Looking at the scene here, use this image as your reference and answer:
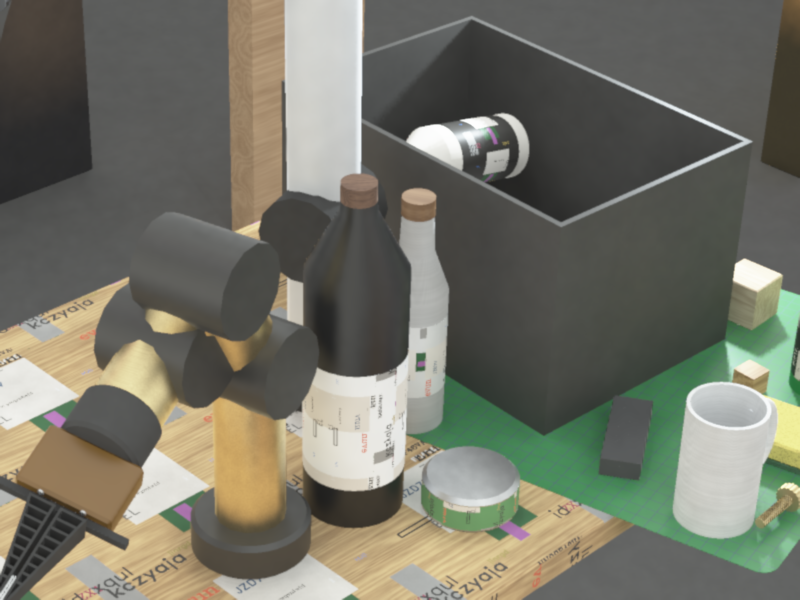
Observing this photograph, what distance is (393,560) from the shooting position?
1.603 m

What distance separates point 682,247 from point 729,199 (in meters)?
0.070

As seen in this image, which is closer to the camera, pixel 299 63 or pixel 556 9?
pixel 299 63

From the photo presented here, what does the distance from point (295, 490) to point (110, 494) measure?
0.932 ft

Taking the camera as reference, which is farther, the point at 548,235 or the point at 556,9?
the point at 556,9

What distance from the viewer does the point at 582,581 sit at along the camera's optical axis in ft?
10.032

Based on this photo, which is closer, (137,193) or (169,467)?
(169,467)

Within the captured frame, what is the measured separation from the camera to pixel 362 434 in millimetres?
1588

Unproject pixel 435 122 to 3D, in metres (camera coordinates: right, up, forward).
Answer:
(0.038, 0.191, 2.058)

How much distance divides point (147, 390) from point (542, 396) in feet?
1.515

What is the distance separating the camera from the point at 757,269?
1941 millimetres

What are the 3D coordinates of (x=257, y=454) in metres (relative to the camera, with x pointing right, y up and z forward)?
(-0.114, -0.124, 1.533)

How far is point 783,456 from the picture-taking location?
172.1cm

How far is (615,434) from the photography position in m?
1.734

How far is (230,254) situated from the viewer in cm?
138.4

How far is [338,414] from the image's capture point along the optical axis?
157.9 cm

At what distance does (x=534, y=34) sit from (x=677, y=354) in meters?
3.138
